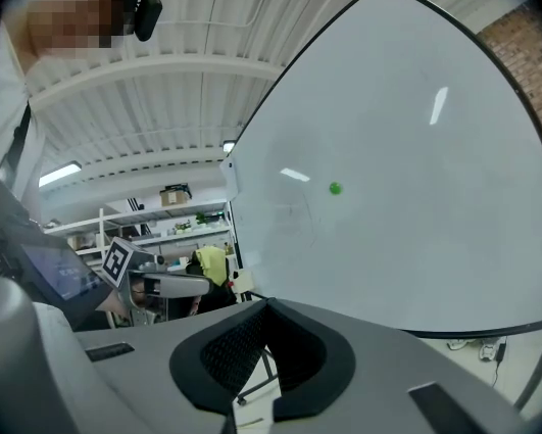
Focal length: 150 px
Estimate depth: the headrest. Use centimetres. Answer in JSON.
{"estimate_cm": null}
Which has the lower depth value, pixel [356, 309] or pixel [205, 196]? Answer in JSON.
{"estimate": "pixel [356, 309]"}
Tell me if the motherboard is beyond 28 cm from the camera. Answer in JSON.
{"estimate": null}
